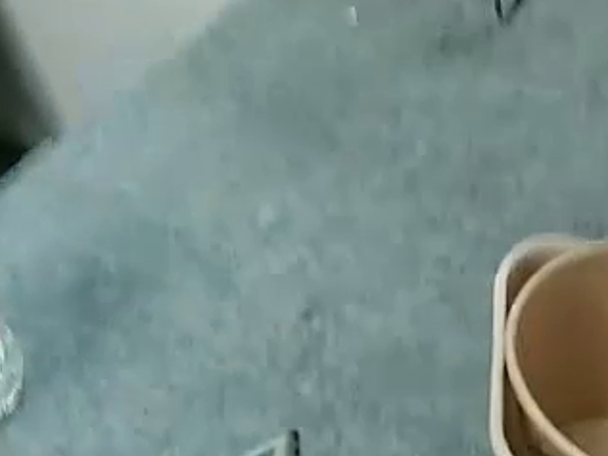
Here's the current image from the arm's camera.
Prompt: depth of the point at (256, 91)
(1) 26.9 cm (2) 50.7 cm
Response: 2

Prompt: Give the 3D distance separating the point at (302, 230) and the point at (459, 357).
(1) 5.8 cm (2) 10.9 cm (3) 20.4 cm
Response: 2

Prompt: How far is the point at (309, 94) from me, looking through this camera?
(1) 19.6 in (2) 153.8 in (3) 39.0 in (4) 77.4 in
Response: 1

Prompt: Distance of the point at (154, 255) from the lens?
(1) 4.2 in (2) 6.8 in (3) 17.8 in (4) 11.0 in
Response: 3

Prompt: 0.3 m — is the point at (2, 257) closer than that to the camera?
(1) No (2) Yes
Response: 1

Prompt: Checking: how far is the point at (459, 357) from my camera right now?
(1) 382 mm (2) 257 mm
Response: 1

